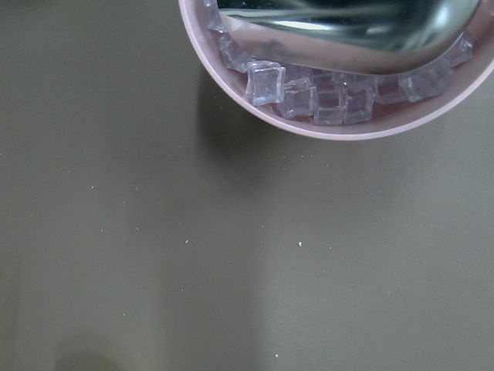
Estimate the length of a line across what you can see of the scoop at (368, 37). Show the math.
Physical span ≈ 13.3 cm
Opposite edges: (232, 37), (458, 37)
Span in the image = 458 - 232 = 226 px
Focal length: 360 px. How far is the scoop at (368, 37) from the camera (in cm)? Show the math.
Depth = focal length * physical span / span in the image = 360 * 13.3 / 226 = 21.2 cm
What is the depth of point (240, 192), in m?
0.31
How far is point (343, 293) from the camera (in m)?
0.30
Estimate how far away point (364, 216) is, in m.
0.30
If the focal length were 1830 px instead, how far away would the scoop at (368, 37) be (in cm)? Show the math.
Depth = focal length * physical span / span in the image = 1830 * 13.3 / 226 = 107.7 cm
